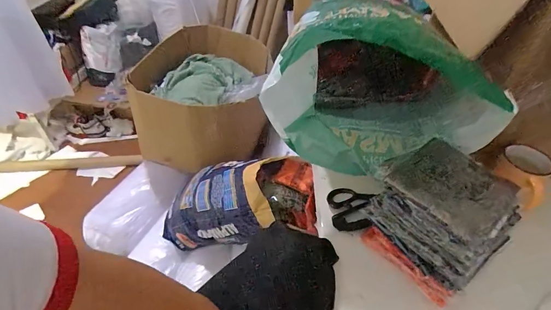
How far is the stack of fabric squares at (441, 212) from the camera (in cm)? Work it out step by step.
Edge pixels: (516, 185), (422, 291)
True span ≈ 20.4 cm
Apparent span = sqrt((516 - 422)^2 + (291 - 185)^2) = 142 px
Focal length ≈ 310 px
Depth = focal length * true span / apparent span = 310 * 20.4 / 142 = 44.5 cm
